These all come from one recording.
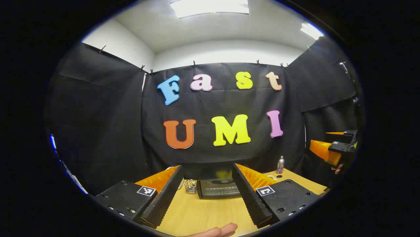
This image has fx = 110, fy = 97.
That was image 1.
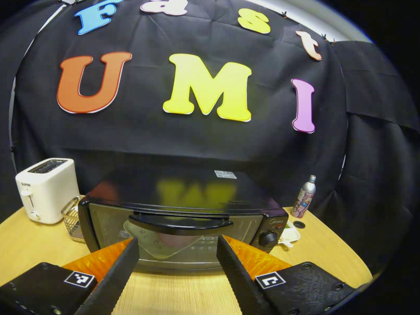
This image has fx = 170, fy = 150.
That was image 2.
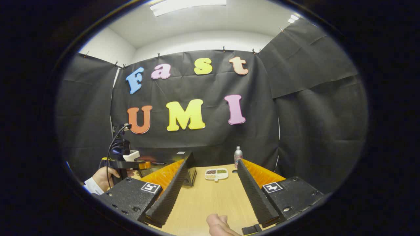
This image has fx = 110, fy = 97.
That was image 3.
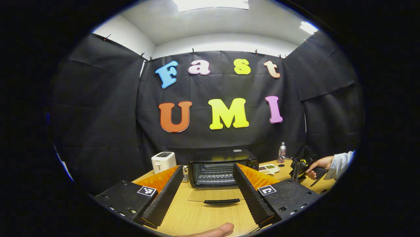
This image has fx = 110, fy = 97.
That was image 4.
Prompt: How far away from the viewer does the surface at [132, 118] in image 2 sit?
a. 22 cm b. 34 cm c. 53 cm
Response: c

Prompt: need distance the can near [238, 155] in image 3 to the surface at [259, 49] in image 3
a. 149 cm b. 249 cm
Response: a

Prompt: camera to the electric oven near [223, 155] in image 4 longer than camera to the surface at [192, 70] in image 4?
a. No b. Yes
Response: a

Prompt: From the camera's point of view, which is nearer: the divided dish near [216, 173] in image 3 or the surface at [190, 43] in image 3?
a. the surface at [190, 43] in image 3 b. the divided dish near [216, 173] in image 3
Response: b

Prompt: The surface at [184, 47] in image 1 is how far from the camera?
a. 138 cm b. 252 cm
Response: a

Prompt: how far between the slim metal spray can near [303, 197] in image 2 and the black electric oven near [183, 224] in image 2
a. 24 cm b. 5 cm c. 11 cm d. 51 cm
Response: d

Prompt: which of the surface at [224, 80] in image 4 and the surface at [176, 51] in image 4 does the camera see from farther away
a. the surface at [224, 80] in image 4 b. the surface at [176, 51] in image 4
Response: b

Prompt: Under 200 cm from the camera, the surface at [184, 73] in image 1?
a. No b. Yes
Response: b

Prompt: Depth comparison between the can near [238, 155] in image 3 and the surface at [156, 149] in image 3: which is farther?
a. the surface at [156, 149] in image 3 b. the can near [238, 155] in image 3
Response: a

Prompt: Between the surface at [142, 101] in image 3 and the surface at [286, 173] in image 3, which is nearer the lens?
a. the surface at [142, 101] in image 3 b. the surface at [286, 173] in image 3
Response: b

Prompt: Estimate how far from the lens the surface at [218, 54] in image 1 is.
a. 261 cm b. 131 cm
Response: b

